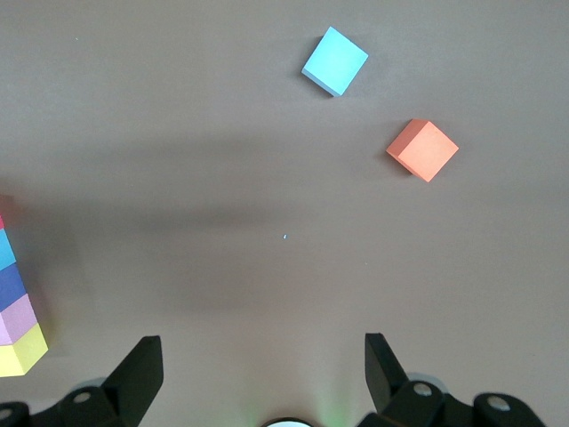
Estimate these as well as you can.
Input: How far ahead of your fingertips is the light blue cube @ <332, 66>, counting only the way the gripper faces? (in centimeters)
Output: 29.5
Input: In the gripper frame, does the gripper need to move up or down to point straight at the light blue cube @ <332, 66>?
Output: up
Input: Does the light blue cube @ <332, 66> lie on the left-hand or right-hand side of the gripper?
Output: right
